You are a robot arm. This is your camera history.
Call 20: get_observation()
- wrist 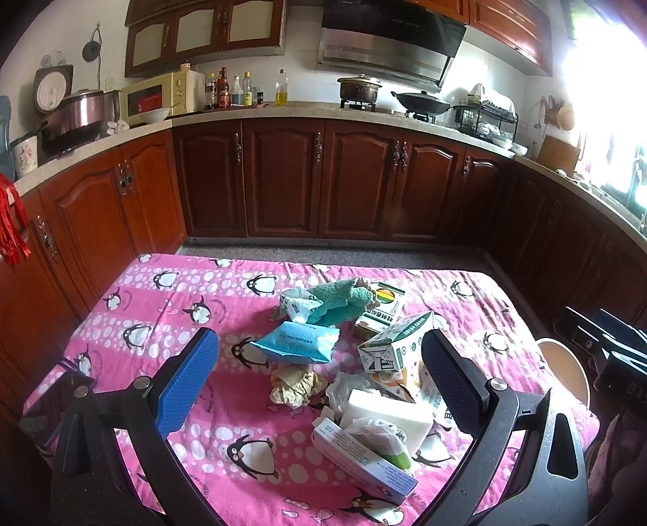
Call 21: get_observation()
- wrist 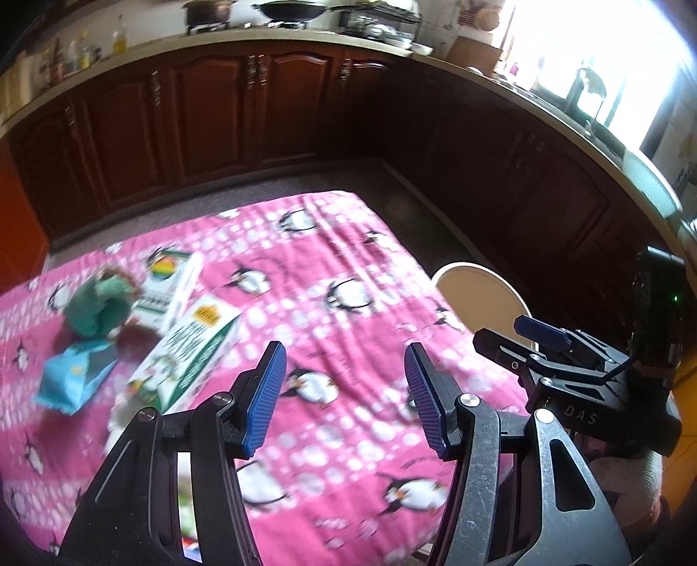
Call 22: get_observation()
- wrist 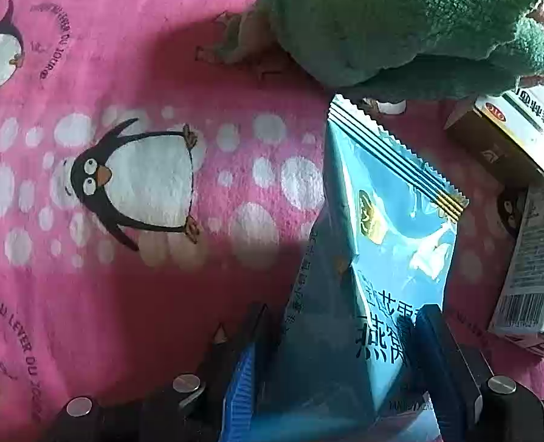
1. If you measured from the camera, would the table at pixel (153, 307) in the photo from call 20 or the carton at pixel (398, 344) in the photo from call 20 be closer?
That's the carton.
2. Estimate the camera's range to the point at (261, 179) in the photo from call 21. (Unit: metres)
Maybe 1.285 meters.
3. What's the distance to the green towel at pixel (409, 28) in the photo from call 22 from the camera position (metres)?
0.114 meters from the camera.
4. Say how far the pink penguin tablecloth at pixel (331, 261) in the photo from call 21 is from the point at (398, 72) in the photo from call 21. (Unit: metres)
~1.386 meters
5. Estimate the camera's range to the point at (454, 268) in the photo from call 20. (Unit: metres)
Estimated at 1.419 meters.
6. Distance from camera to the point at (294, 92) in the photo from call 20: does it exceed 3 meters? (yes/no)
No.
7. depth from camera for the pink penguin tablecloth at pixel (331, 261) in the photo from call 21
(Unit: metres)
Approximately 0.335 meters.
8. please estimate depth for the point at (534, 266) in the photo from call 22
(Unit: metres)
It's 0.133 meters away.
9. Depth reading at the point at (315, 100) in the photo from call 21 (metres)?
Close to 1.059 meters.
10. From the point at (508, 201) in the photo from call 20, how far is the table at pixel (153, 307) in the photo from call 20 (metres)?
The distance is about 1.812 meters.
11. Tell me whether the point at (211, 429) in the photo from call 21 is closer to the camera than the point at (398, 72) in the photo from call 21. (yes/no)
Yes.
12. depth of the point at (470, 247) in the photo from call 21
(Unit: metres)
About 1.239 meters.
